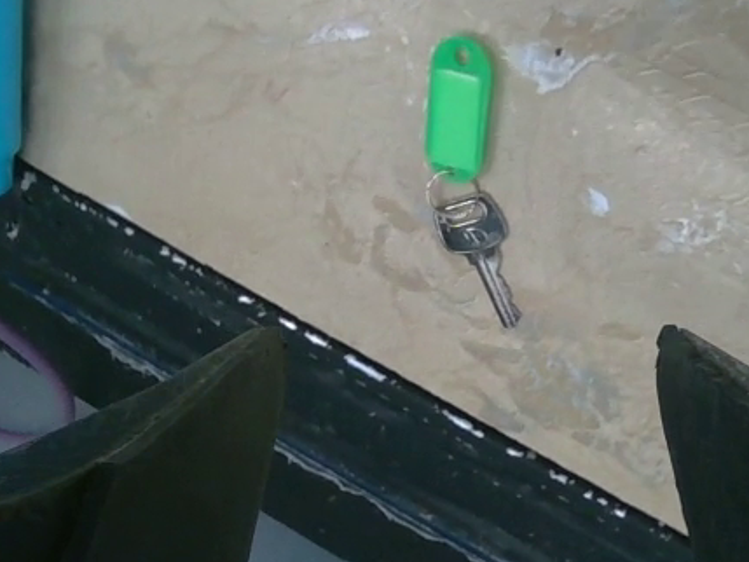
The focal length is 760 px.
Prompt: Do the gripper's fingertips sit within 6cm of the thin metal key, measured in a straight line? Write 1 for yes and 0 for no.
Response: 0

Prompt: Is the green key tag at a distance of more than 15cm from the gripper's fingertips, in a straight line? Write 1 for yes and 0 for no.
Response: 0

